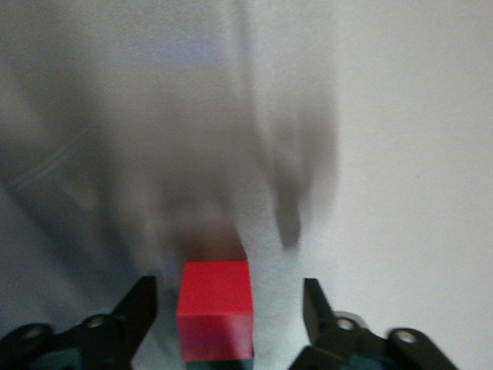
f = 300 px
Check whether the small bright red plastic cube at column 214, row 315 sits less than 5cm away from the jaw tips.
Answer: Yes
